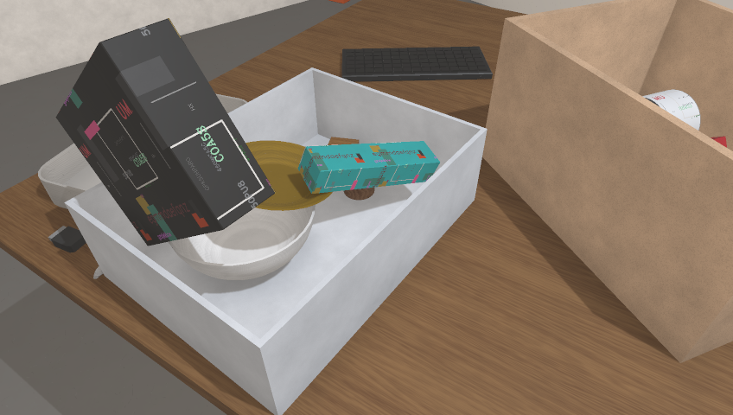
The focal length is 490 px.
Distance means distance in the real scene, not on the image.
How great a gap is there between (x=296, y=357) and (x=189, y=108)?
0.775 ft

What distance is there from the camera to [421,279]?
599 millimetres

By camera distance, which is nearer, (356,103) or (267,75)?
(356,103)

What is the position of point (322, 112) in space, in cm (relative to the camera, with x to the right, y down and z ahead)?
(-7.1, -15.4, 80.0)

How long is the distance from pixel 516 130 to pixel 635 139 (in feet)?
0.66

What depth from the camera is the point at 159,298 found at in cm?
50.2

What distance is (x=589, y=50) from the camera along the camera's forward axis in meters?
0.72

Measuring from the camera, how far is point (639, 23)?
724mm

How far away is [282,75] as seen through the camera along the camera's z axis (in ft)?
3.31

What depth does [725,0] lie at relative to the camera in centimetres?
217.1

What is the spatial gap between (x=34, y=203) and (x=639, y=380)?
0.81 m

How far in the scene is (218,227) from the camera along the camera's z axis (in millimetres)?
393

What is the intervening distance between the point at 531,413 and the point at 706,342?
7.83 inches

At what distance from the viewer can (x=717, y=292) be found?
17.76 inches

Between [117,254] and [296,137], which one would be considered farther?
[296,137]

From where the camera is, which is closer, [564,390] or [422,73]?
[564,390]

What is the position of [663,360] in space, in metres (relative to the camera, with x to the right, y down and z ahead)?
(0.311, 0.160, 0.514)
